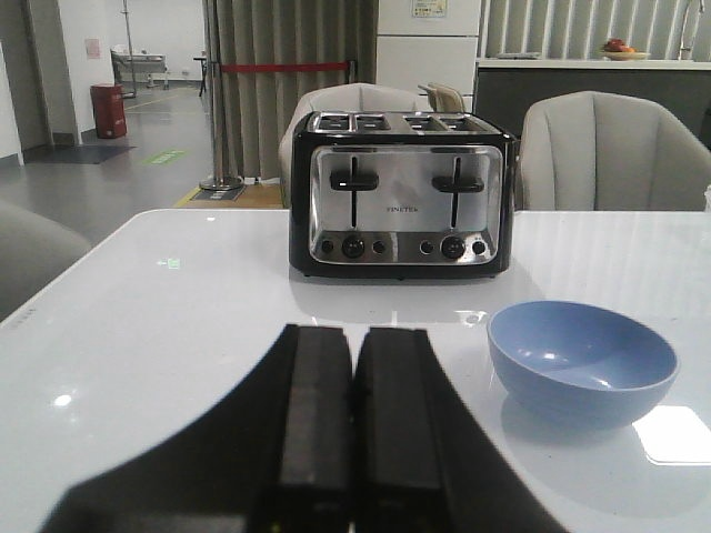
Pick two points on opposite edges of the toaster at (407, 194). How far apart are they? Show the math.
Real size ≈ 25.4 cm
Opposite edges: (290, 192), (512, 197)
Size in the image = √((512 - 290)² + (197 - 192)²) = 222 px
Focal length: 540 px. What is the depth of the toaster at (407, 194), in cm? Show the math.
Distance from the camera = focal length × real size / size in the image = 540 × 25.4 / 222 = 61.8 cm
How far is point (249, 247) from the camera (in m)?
0.76
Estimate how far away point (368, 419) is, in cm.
8.5
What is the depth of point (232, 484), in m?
0.07
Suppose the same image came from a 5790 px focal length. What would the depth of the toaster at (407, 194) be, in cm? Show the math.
Distance from the camera = focal length × real size / size in the image = 5790 × 25.4 / 222 = 662.5 cm
